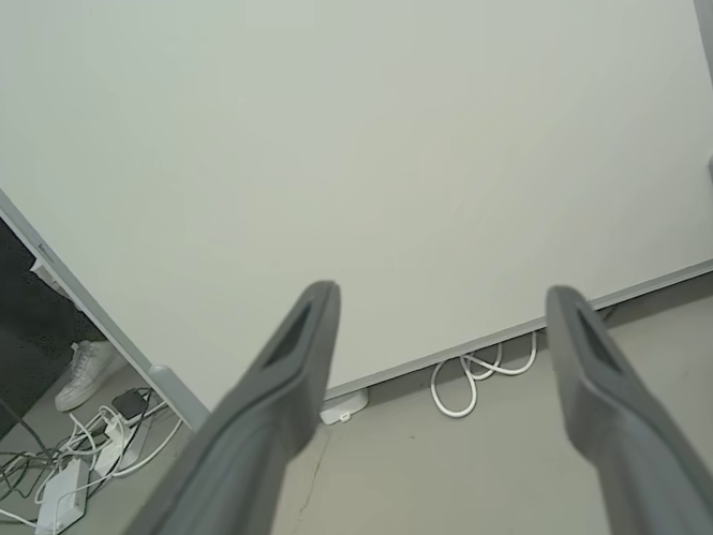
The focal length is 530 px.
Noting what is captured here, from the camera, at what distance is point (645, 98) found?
611 millimetres

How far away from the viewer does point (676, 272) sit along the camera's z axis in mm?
717

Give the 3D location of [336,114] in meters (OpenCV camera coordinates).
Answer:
(-0.026, -0.201, 0.703)

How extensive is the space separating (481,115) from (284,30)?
0.264m

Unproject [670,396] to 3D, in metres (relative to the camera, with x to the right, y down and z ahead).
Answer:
(0.421, 0.175, 0.646)

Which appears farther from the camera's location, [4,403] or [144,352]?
[4,403]

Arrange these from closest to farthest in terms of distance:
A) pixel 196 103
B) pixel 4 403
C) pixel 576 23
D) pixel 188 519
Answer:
1. pixel 188 519
2. pixel 576 23
3. pixel 196 103
4. pixel 4 403

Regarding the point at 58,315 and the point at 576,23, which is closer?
the point at 576,23

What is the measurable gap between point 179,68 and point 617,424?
29.47 inches

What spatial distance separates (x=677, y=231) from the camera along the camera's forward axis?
686mm

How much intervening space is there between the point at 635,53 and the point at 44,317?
1917 mm

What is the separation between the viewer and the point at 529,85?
634 mm

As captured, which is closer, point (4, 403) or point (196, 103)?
point (196, 103)

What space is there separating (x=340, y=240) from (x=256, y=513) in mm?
729

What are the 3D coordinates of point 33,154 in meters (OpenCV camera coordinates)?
(-0.454, -0.160, 0.821)

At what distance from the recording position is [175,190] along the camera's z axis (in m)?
0.807

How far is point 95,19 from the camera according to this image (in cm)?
70.5

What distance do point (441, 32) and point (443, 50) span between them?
2.1 cm

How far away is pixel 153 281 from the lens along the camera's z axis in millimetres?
898

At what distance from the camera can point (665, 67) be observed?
58.9 cm

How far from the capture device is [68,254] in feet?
2.960

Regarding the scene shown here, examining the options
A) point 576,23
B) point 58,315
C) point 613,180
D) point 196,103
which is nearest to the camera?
point 576,23
